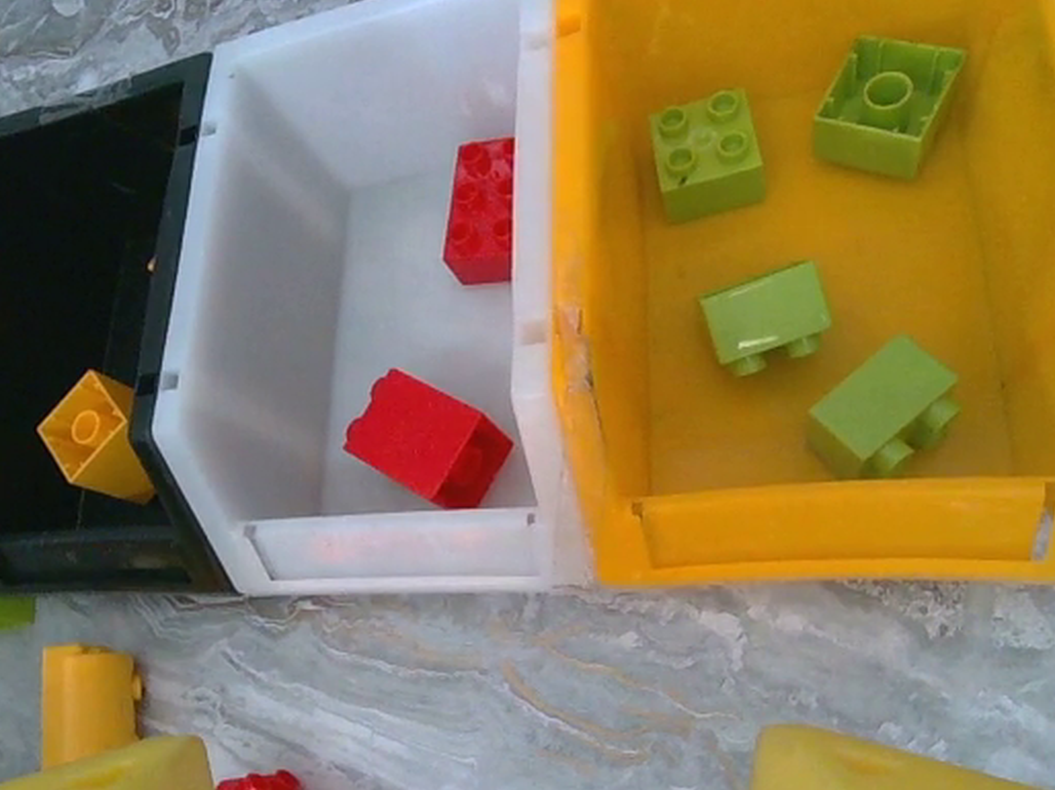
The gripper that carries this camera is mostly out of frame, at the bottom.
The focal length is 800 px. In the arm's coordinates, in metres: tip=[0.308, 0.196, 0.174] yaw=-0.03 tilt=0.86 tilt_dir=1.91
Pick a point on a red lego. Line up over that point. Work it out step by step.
Red lego: at (421, 436)
Spot straight below the gripper: (695, 755)
Offset right in the image: about -0.068 m
Offset up in the image: about 0.095 m
Image right, in the arm's axes = (cos(yaw), sin(yaw)) = (cos(-0.03), sin(-0.03)) = (1.000, -0.030)
Image up, in the arm's axes = (-sin(yaw), cos(yaw)) = (0.030, 1.000)
Move = offset right * image right + offset up * image up = -0.068 * (1.000, -0.030) + 0.095 * (0.030, 1.000) = (-0.065, 0.097) m
New position = tip + move = (0.308, 0.196) + (-0.065, 0.097) = (0.243, 0.293) m
Length of the move = sqrt((-0.065)^2 + 0.097^2) = 0.117 m
Already lined up (within 0.02 m)? 0.117 >= 0.02, so no
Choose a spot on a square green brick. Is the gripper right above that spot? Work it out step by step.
Square green brick: at (705, 142)
Spot straight below the gripper: (695, 755)
Offset right in the image: about 0.027 m
Offset up in the image: about 0.185 m
Image right, in the arm's axes = (cos(yaw), sin(yaw)) = (cos(-0.03), sin(-0.03)) = (1.000, -0.030)
Image up, in the arm's axes = (-sin(yaw), cos(yaw)) = (0.030, 1.000)
Move = offset right * image right + offset up * image up = 0.027 * (1.000, -0.030) + 0.185 * (0.030, 1.000) = (0.033, 0.184) m
New position = tip + move = (0.308, 0.196) + (0.033, 0.184) = (0.341, 0.380) m
Length of the move = sqrt(0.033^2 + 0.184^2) = 0.187 m
Lined up (within 0.02 m)? 0.187 >= 0.02, so no
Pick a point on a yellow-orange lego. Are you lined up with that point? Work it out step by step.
Yellow-orange lego: at (85, 433)
Spot straight below the gripper: (695, 755)
Offset right in the image: about -0.207 m
Offset up in the image: about 0.117 m
Image right, in the arm's axes = (cos(yaw), sin(yaw)) = (cos(-0.03), sin(-0.03)) = (1.000, -0.030)
Image up, in the arm's axes = (-sin(yaw), cos(yaw)) = (0.030, 1.000)
Move = offset right * image right + offset up * image up = -0.207 * (1.000, -0.030) + 0.117 * (0.030, 1.000) = (-0.203, 0.123) m
New position = tip + move = (0.308, 0.196) + (-0.203, 0.123) = (0.105, 0.319) m
Length of the move = sqrt((-0.203)^2 + 0.123^2) = 0.237 m
Lined up (within 0.02 m)? 0.237 >= 0.02, so no
